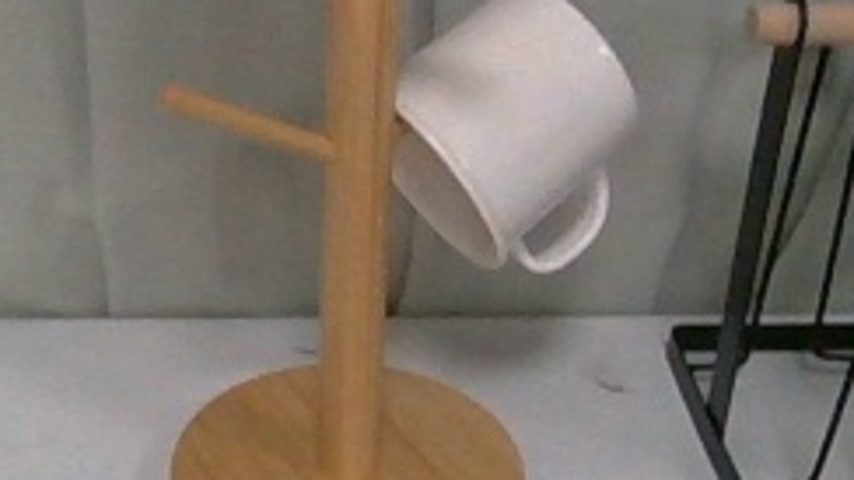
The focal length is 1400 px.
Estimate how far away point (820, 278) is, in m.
0.58
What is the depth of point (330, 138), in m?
0.42
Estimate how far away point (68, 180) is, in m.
0.55
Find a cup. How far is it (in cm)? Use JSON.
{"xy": [512, 106], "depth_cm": 43.1}
